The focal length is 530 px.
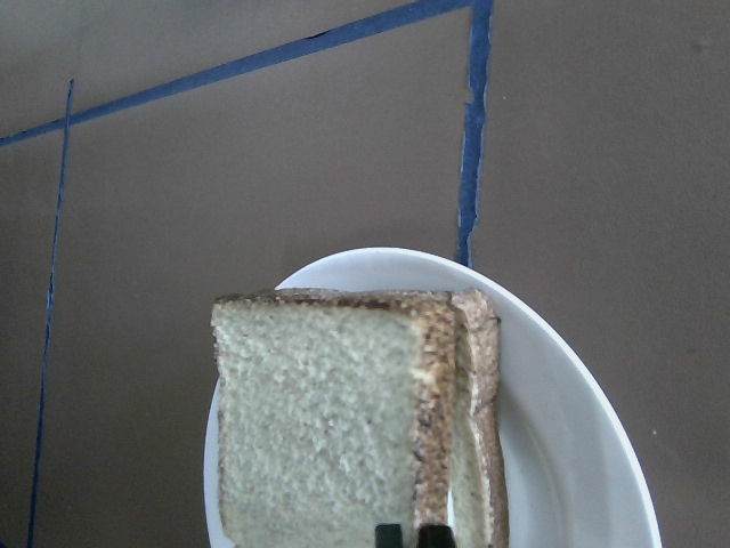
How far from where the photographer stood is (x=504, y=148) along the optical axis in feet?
0.700

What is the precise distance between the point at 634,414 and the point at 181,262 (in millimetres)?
277

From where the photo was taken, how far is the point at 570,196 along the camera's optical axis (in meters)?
0.196

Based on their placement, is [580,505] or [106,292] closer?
[580,505]

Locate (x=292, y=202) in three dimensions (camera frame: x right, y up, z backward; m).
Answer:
(-0.040, 0.038, -0.287)

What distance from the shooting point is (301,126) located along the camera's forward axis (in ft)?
0.941

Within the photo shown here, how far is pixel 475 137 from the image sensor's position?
0.728 feet

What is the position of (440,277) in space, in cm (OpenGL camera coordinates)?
(2.7, -0.2, -18.9)

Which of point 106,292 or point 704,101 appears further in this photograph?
point 106,292

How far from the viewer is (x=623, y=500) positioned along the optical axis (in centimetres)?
15.2

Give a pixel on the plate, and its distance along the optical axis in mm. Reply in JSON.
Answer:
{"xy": [570, 456], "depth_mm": 168}

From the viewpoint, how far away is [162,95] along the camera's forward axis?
37.6 centimetres

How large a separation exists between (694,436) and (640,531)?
3.9cm

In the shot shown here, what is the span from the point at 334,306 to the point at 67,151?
409mm

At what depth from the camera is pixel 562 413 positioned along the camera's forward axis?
16.7cm

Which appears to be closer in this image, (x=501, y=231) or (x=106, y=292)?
(x=501, y=231)

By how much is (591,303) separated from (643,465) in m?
0.056

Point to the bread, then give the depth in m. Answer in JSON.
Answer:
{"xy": [321, 424], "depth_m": 0.181}

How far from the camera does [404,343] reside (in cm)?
15.9
